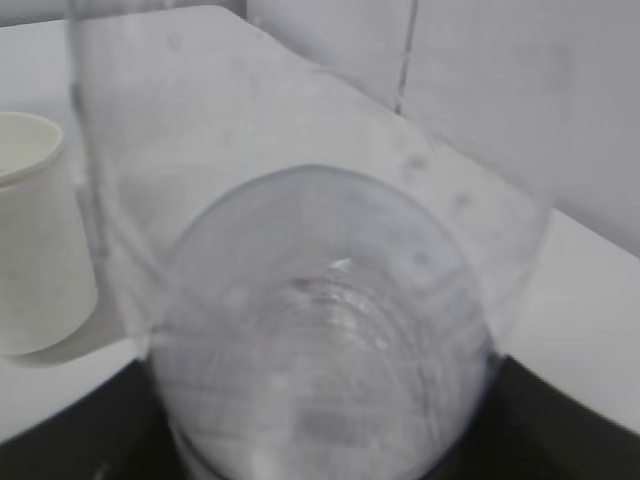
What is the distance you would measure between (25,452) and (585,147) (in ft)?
1.13

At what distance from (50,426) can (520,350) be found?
23.5 centimetres

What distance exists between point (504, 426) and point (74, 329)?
9.30 inches

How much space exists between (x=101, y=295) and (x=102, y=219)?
65mm

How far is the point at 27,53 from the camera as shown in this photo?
0.55m

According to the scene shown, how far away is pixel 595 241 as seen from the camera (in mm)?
333

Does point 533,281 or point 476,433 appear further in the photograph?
point 533,281

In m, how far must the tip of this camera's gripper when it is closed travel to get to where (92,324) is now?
0.18

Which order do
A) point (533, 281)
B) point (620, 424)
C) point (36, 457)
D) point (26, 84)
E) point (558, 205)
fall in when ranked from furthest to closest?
point (26, 84) > point (558, 205) > point (533, 281) > point (620, 424) > point (36, 457)

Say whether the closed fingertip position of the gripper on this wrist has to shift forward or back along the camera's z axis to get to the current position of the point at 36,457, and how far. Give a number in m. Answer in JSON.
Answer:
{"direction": "back", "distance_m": 0.061}

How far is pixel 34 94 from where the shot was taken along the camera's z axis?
0.46 metres

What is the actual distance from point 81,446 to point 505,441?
0.06 meters

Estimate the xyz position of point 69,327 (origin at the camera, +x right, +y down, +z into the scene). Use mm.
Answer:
(-126, 53, 247)

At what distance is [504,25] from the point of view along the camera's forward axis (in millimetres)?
357

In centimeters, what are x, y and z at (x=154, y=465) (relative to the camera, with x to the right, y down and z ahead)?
(-2.3, 3.4, 6.8)

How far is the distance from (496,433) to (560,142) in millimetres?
320

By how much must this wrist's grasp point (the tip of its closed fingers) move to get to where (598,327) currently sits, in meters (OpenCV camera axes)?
(0.152, 0.032, 0.149)

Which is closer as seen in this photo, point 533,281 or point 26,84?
point 533,281

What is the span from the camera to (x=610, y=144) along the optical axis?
1.016ft

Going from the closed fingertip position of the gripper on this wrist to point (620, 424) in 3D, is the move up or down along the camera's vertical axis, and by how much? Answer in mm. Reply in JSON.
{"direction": "down", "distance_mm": 66}

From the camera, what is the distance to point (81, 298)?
254 mm

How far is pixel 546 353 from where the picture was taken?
0.833 feet

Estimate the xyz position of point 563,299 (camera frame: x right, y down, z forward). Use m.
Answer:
(0.140, 0.045, 0.287)

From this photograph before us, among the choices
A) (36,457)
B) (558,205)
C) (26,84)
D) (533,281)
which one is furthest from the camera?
(26,84)

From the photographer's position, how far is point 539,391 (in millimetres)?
78

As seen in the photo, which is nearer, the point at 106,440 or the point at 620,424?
the point at 106,440

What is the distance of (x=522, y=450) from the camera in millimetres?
62
